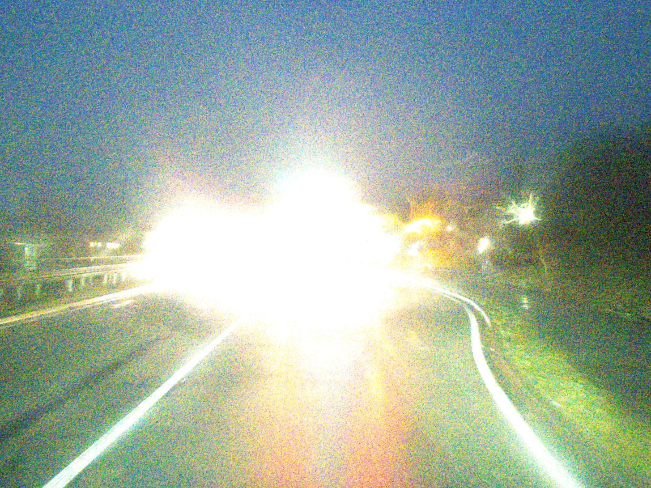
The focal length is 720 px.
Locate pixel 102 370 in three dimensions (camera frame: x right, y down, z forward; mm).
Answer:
(-2808, 1519, 9135)

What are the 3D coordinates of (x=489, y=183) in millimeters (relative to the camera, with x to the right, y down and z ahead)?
(11975, -4251, 52676)

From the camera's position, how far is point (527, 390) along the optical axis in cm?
783

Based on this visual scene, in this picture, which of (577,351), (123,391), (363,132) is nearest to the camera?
(123,391)

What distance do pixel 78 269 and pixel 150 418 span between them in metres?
15.3

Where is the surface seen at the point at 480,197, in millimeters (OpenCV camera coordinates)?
(11433, -3275, 53038)

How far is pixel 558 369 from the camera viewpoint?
29.2ft

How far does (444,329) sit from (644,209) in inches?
624

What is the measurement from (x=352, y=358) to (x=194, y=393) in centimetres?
319

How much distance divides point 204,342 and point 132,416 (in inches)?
199

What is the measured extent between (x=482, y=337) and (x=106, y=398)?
25.5ft

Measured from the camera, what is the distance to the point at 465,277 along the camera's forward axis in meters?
53.5

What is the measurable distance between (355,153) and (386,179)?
11.5 ft

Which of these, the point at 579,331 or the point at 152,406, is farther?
the point at 579,331

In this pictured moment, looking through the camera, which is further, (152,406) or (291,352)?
(291,352)

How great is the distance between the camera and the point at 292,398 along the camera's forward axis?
7547 millimetres

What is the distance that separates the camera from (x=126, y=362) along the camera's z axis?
32.7 ft

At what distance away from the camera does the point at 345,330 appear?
12.5 metres

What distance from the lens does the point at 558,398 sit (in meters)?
6.97

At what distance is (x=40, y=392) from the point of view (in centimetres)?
764

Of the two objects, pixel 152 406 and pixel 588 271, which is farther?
pixel 588 271

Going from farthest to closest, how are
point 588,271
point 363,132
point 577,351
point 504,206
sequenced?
point 363,132 > point 504,206 > point 588,271 > point 577,351

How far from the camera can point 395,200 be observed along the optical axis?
62.7m
